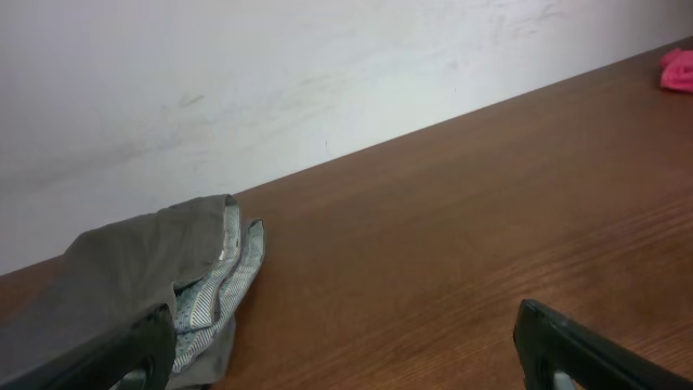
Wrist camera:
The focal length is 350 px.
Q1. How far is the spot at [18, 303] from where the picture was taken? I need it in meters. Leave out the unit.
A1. 0.476

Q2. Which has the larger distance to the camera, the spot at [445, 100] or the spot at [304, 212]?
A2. spot at [445, 100]

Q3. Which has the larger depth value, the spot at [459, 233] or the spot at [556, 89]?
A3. spot at [556, 89]

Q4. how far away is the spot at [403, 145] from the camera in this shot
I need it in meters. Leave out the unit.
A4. 0.626

